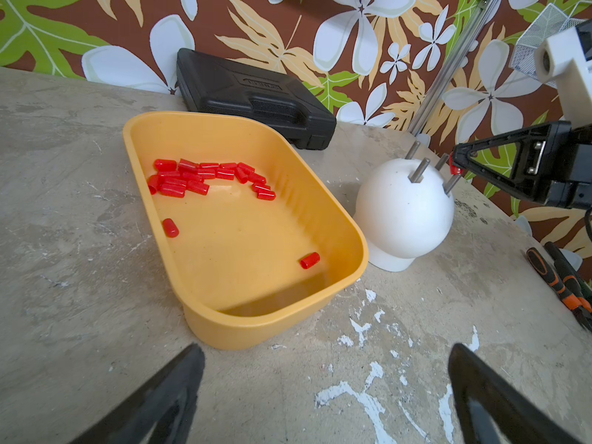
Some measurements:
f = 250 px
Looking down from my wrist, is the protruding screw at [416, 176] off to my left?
Nope.
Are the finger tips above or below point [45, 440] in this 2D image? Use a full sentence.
The finger tips appear above point [45, 440] in the 2D image.
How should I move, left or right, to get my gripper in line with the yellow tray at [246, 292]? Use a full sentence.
Relative to my fingers, the yellow tray at [246, 292] is on my left.
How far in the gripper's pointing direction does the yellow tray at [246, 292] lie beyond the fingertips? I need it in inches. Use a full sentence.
Moving straight along its axis, the tool tip reaches the level of the yellow tray at [246, 292] after 4 in.
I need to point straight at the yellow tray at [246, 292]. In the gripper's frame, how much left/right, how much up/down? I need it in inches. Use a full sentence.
To line the gripper up with the yellow tray at [246, 292] in its own frame, it should move 3 in to the left and 3 in down.
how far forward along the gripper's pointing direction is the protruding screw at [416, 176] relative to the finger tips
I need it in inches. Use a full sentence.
Along the tool axis, the protruding screw at [416, 176] sits beyond the tool tip by 8 in.
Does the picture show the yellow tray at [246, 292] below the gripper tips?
Nope.
